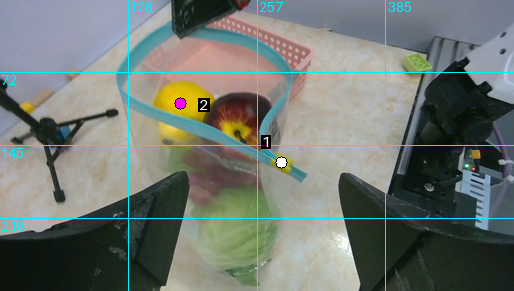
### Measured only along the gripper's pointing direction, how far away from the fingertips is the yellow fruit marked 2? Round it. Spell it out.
four inches

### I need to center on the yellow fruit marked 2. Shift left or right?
left

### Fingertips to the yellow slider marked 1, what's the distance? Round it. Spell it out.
one inch

